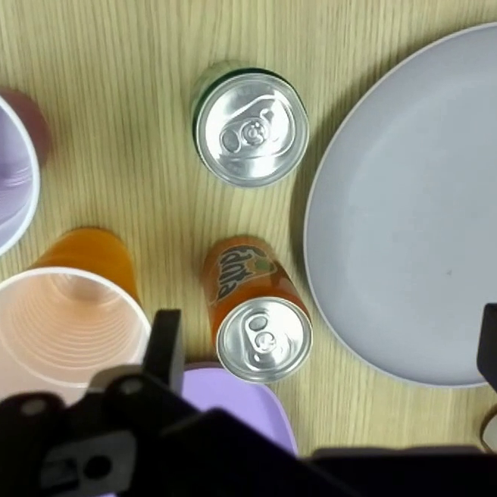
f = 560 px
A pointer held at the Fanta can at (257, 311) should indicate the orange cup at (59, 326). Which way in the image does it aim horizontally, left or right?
Left
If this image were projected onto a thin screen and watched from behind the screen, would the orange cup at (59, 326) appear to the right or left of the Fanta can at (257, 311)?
Right
